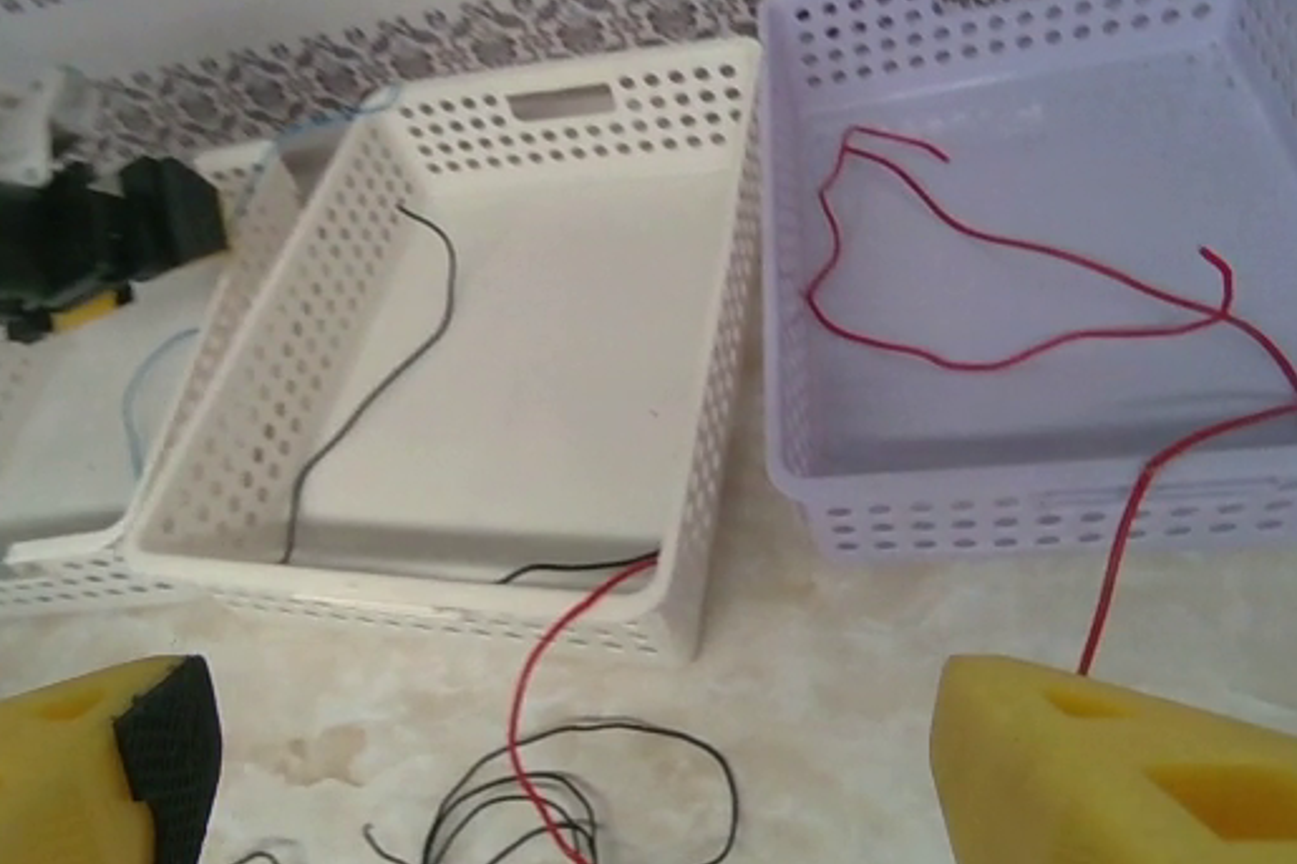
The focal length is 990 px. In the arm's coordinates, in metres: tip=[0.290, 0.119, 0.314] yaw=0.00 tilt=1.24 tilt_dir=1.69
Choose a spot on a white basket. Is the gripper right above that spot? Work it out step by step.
White basket: at (557, 434)
Going straight down, the gripper lands: below the image
Offset right in the image ~ -0.103 m
Offset up in the image ~ 0.274 m
Image right, in the arm's axes = (cos(yaw), sin(yaw)) = (cos(0.00), sin(0.00)) = (1.000, 0.000)
Image up, in the arm's axes = (-sin(yaw), cos(yaw)) = (0.000, 1.000)
Move = offset right * image right + offset up * image up = -0.103 * (1.000, 0.000) + 0.274 * (0.000, 1.000) = (-0.103, 0.274) m
New position = tip + move = (0.290, 0.119) + (-0.103, 0.274) = (0.187, 0.393) m
Length of the move = sqrt((-0.103)**2 + 0.274**2) = 0.293 m
Lined up (within 0.02 m)? 0.293 >= 0.02, so no
